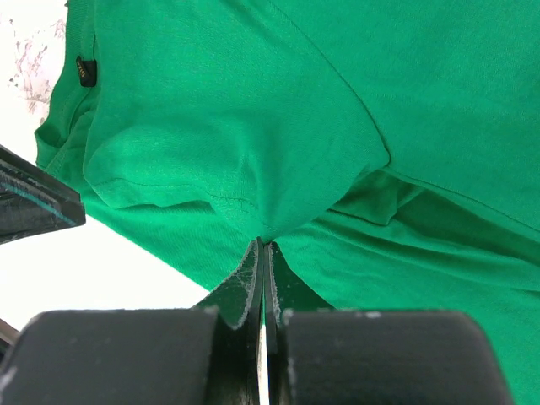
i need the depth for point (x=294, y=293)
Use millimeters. 88 millimeters
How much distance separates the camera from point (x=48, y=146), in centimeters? 24.2 centimeters
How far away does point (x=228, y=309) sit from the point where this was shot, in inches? 3.0 inches
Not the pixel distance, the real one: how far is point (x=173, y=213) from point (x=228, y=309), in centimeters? 15.6 centimeters
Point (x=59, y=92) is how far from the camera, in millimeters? 233 millimeters
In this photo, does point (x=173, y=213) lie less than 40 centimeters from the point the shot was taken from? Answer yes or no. Yes
